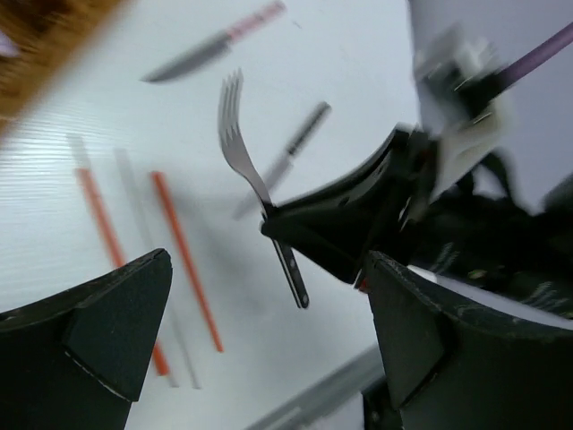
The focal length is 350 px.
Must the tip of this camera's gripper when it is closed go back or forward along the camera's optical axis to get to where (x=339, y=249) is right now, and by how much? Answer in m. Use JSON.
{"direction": "forward", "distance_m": 0.093}

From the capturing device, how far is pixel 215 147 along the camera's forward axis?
0.367 meters

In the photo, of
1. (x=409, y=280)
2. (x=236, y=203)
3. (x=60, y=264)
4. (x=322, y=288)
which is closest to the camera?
(x=409, y=280)

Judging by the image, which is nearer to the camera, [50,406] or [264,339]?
[50,406]

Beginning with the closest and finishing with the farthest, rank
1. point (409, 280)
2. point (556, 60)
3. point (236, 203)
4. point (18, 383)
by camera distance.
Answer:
point (18, 383), point (409, 280), point (236, 203), point (556, 60)

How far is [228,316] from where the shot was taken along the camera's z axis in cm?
36.6

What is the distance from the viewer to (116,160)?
0.294 m

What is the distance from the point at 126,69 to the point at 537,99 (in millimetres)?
723

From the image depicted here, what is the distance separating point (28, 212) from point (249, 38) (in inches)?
11.83

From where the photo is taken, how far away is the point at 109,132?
29.1cm

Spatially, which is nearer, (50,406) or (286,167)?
(50,406)

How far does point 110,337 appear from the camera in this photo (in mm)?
98

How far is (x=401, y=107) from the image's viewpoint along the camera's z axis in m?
0.691

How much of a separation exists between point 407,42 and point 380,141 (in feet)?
0.910

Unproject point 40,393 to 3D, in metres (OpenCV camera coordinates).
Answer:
(-0.049, 0.036, 0.071)

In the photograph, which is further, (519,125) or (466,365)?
(519,125)

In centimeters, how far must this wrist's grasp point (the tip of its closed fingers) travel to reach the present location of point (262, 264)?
25.7

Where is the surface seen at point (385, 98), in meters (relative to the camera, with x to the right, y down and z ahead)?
(0.195, -0.222, 0.646)

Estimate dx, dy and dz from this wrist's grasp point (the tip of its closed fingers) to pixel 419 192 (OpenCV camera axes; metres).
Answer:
(0.079, -0.031, 0.037)

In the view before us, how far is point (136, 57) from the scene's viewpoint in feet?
1.019

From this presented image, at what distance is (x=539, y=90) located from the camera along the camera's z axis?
65.6cm

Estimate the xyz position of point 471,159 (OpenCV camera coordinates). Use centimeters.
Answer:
(9.6, -3.0, 17.4)

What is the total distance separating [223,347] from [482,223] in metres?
0.270

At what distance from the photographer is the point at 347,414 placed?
0.497 meters

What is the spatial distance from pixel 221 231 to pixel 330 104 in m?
0.275

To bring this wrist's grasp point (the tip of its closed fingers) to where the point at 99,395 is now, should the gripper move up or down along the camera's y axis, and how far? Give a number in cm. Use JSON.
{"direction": "down", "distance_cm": 3.0}

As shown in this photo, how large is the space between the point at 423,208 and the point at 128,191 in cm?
23.5
